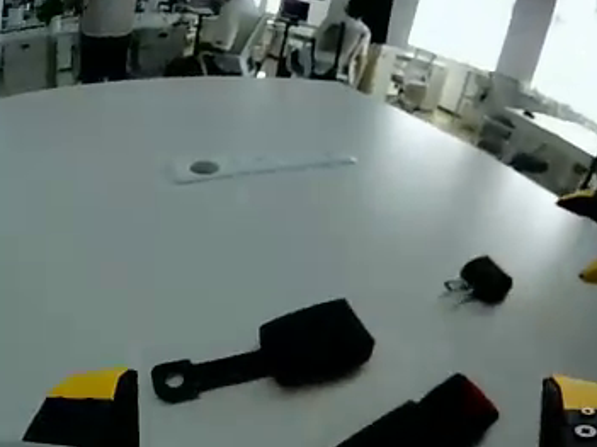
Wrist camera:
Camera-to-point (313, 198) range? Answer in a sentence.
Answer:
It's about 0.46 meters away.
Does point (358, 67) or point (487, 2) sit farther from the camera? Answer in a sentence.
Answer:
I'd go with point (487, 2).
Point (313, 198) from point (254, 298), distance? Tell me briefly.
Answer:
Roughly 0.19 meters in a straight line.
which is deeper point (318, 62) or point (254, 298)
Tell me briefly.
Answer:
Point (318, 62), I'd say.
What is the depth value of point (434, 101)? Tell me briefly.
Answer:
Maybe 3.93 meters.
